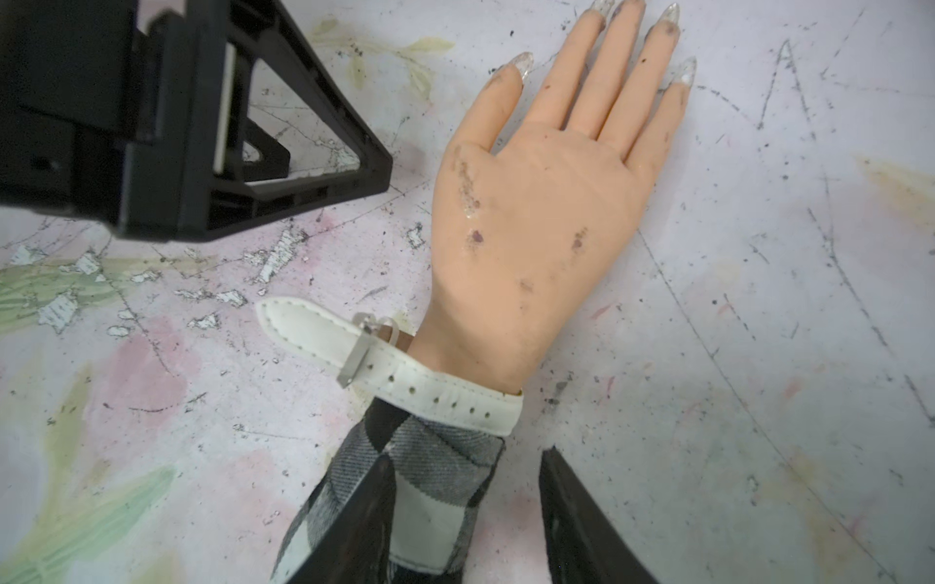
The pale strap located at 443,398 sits 2 cm from the gripper's fingertips.
